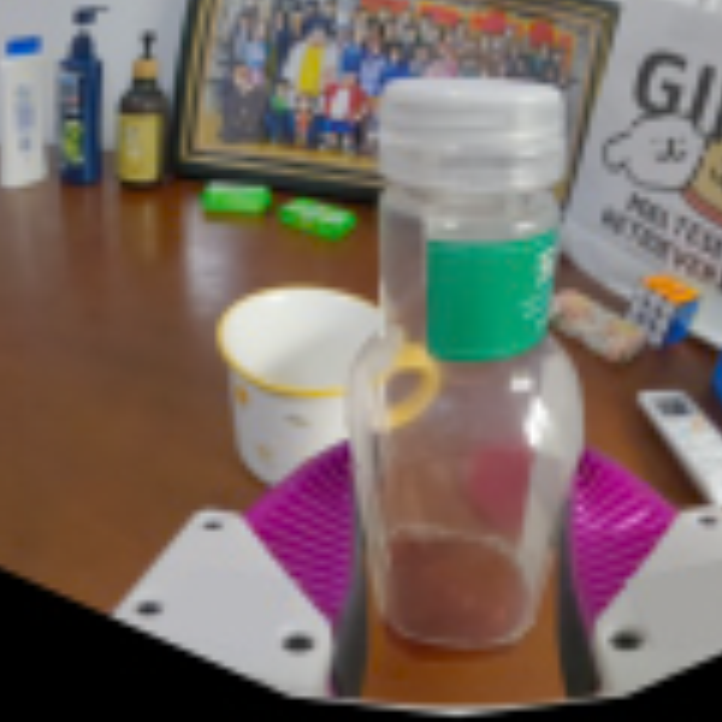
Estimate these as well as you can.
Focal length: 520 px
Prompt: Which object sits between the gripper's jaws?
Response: A clear plastic bottle

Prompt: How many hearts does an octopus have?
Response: An octopus has three hearts.

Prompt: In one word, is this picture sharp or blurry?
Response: Blurry

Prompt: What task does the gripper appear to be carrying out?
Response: Grasping or moving an object

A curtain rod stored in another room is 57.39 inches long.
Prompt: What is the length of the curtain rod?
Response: 57.39 inches

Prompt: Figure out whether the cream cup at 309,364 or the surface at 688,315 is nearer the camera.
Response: The cream cup at 309,364.

